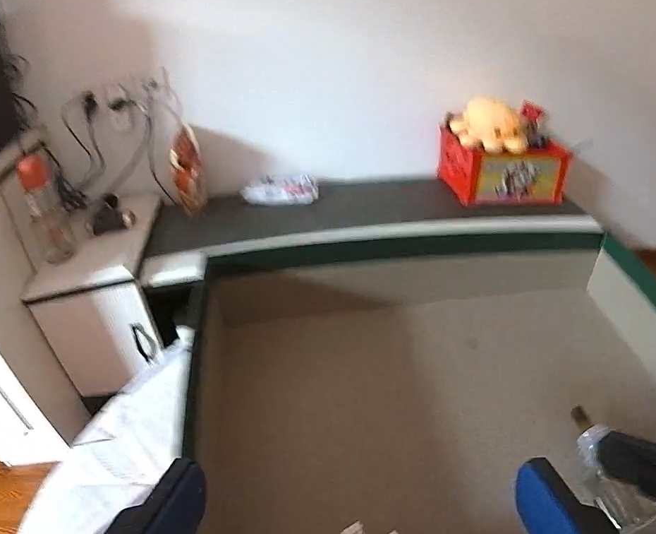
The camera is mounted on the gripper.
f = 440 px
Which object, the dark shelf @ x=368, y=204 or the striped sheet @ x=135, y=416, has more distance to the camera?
the dark shelf
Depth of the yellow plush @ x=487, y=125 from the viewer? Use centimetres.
101.1 centimetres
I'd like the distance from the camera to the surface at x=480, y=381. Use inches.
9.1 inches
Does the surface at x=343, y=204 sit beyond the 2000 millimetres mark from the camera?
nope
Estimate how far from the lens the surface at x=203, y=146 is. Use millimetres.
1114 millimetres
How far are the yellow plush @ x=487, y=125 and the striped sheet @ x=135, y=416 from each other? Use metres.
1.039 metres
